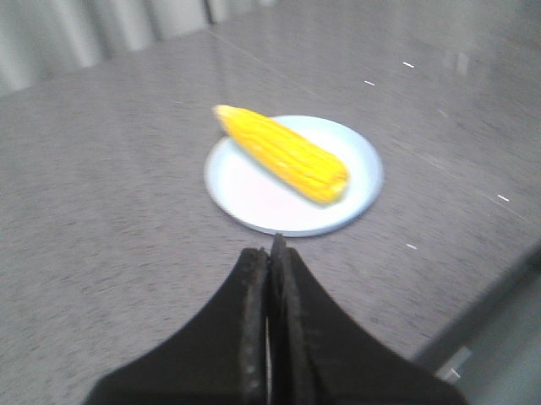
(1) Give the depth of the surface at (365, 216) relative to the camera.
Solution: 40.9 centimeters
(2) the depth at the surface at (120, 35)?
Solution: 71.6 centimeters
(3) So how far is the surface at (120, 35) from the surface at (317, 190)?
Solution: 50.8 centimeters
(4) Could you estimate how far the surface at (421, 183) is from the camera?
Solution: 43.8 centimeters
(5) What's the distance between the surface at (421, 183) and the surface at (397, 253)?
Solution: 10.0 centimeters
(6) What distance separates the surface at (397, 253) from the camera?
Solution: 37.4 centimeters
